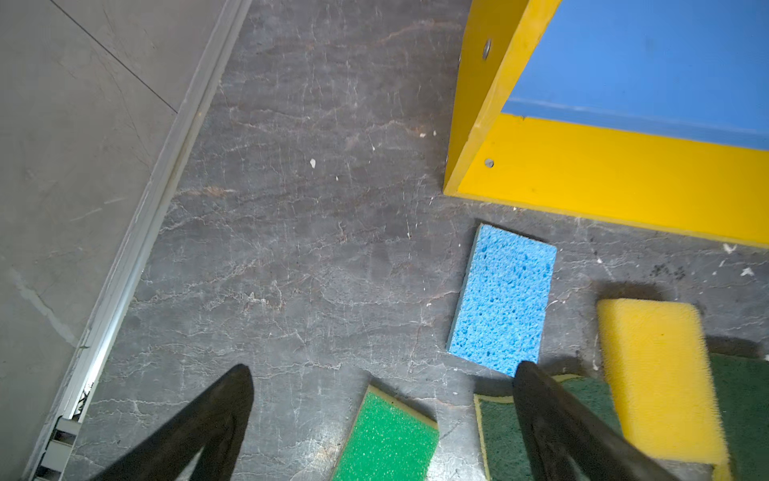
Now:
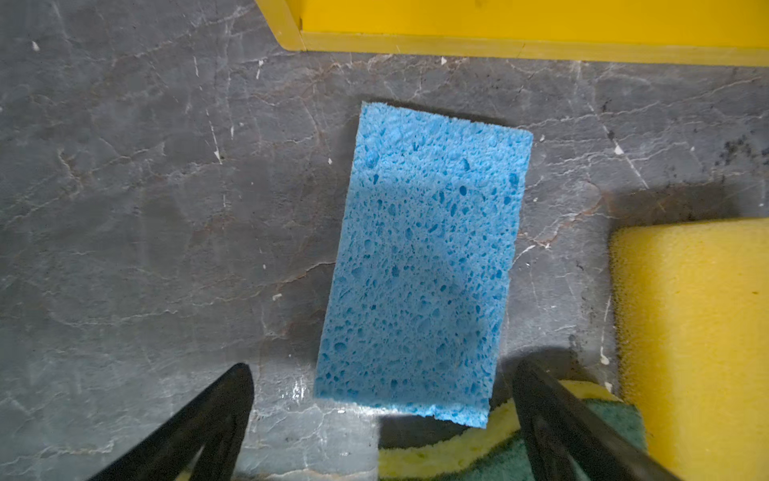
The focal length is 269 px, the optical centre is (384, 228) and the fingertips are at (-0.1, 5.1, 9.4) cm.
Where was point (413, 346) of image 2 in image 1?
[498, 337]
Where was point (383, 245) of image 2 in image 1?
[487, 287]
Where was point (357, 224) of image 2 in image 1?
[475, 275]
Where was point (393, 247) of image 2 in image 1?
[491, 289]
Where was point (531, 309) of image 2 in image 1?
[555, 333]
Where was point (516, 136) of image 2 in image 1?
[548, 247]
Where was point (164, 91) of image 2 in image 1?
[388, 204]
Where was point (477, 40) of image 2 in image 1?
[531, 203]
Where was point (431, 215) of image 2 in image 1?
[509, 276]
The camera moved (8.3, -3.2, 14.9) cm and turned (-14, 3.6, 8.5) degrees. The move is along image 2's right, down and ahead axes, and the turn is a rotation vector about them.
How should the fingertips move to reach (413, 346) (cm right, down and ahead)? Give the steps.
Same point in image 1: (498, 337)
Lens distortion: small
With the camera's turn undone = (498, 337) rotated by (14, -3.6, -8.5) degrees = (482, 250)
Parallax in y = 250 - 346 = -96 px
Pixels from centre = 250 - 228 = 22 px
Depth = (focal length * move down - pixels from centre * move ahead) / parallax = (269 * (-3.2) - 22 * 14.9) / (-96) = (-860.8 - 327.8) / (-96) = -1188.6 / (-96) = 12.4 cm
Right of the camera ≈ 1.4 cm
Down from the camera ≈ 5.1 cm
From the fingertips = (right, down, depth) - fingertips = (1.4, 5.1, 12.4) - (-0.1, 5.1, 9.4) = (1.5, 0.0, 3.0) cm
Is that point where the fingertips would close? no
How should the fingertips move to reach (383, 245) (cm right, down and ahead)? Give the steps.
Same point in image 1: (487, 287)
Lens distortion: small
With the camera's turn undone = (487, 287) rotated by (14, -3.6, -8.5) degrees = (469, 206)
Parallax in x = 469 - 383 = 86 px
Pixels from centre = 469 - 384 = 85 px
Depth = (focal length * move right - pixels from centre * move ahead) / parallax = (269 * 8.3 - 85 * 14.9) / 86 = (2232.7 - 1266.5) / 86 = 966.2 / 86 = 11.2 cm
Right of the camera = (x - centre x) * depth / focal length = (383 - 384) * 11.2 / 269 = 0.0 cm
Down from the camera = (y - centre y) * depth / focal length = (245 - 228) * 11.2 / 269 = 0.7 cm
From the fingertips = (right, down, depth) - fingertips = (0.0, 0.7, 11.2) - (-0.1, 5.1, 9.4) = (0.1, -4.4, 1.8) cm
Is that point where the fingertips would close? no
